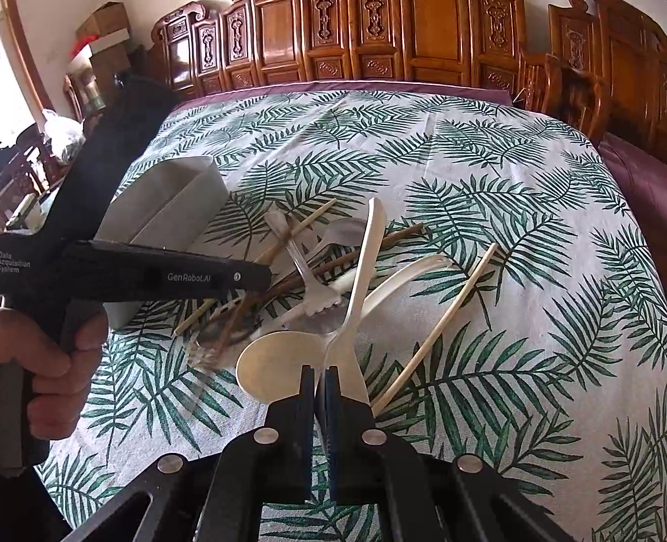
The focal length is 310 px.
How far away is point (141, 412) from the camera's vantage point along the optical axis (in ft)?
0.561

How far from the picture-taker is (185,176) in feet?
1.135

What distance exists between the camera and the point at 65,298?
0.084 metres

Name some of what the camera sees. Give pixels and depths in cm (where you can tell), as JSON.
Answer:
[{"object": "loose pale chopstick", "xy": [441, 326], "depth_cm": 19.0}, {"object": "clear plastic fork", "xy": [309, 282]}, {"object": "cream plastic spoon", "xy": [363, 273]}, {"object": "purple cushion", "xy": [658, 204]}]

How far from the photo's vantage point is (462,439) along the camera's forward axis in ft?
0.464

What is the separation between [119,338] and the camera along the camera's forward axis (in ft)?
0.721

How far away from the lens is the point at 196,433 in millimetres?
160

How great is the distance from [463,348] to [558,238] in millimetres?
164

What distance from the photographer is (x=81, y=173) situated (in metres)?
0.086

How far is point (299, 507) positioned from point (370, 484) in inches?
3.93

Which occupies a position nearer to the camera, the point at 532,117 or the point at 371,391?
the point at 371,391

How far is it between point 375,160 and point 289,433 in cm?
32.7

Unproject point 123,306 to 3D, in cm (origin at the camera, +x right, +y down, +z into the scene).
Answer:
(-18.4, 2.7, 22.2)

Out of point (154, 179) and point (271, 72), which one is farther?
point (271, 72)

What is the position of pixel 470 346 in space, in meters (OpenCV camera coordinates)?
(0.089, 0.047, 0.180)

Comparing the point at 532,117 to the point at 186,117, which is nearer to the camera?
the point at 532,117

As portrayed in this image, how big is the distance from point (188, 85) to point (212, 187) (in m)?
1.699

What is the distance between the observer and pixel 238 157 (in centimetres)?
41.2
